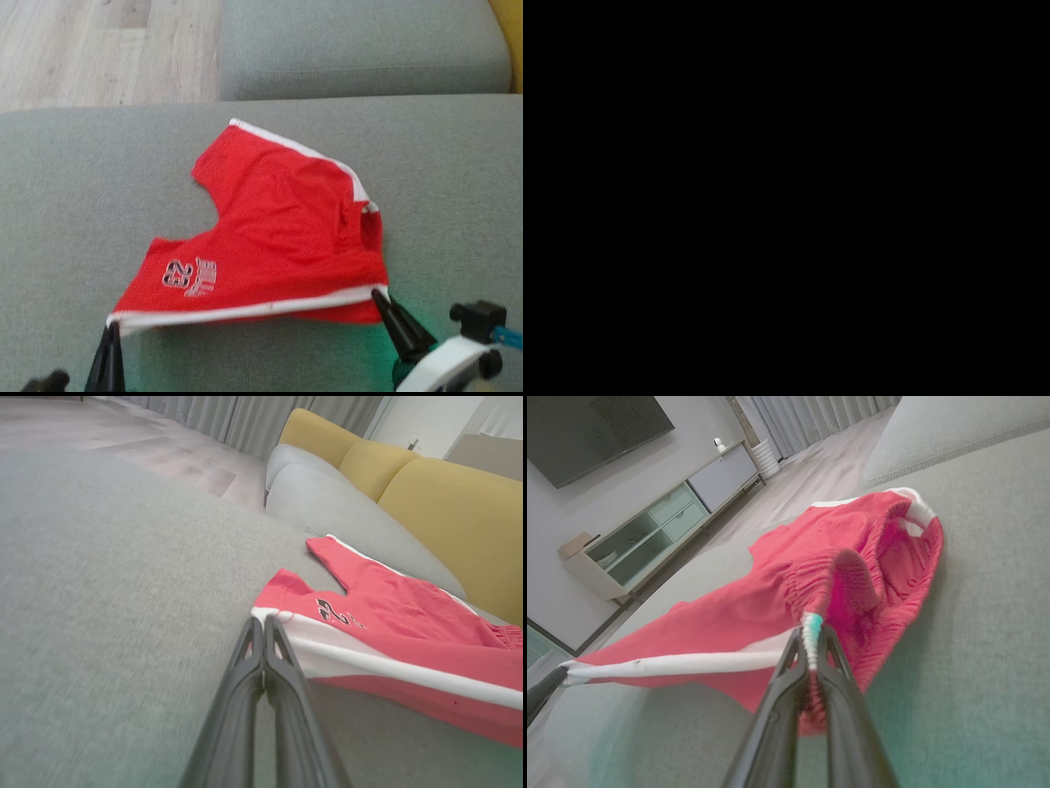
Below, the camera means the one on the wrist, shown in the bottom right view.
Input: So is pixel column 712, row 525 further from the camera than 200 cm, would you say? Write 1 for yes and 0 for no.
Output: 1
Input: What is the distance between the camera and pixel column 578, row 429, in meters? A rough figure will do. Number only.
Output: 2.02
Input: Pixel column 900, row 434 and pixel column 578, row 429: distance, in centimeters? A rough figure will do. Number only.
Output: 236
